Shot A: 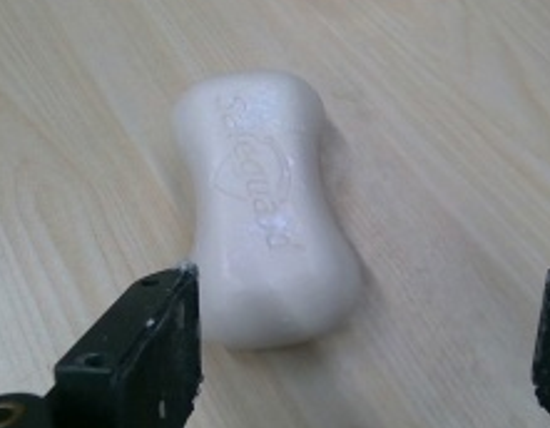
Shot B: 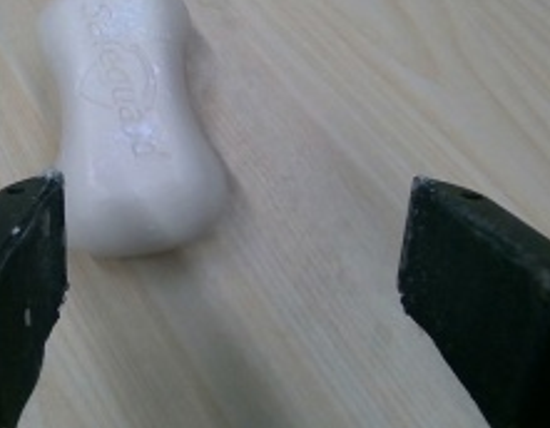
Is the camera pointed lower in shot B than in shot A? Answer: yes
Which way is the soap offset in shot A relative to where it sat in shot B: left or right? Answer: right
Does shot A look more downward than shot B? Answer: no
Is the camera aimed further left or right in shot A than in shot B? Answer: left
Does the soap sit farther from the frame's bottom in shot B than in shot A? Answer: yes
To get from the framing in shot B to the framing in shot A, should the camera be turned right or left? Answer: left
